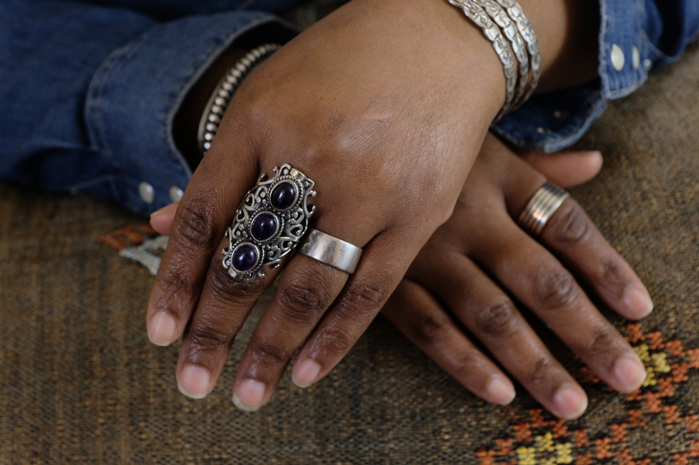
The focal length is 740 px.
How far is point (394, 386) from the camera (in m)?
0.33
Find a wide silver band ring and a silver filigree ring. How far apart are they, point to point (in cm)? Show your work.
Wide silver band ring: at (331, 250), depth ≈ 28.2 cm
Silver filigree ring: at (268, 223), depth ≈ 27.6 cm
Offset across the image ≈ 2.6 cm
Depth offset = 28.2 - 27.6 = 0.6 cm
Distance = sqrt(offset across the image^2 + depth offset^2) = sqrt(2.6^2 + 0.6^2) = 2.7 cm
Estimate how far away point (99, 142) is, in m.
0.40
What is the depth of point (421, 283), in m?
0.35
